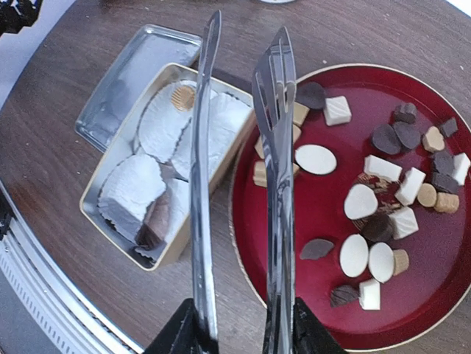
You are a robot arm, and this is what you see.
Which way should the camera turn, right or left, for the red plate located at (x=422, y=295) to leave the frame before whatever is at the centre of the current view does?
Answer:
left
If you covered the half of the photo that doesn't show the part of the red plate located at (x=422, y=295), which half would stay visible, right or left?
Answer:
right
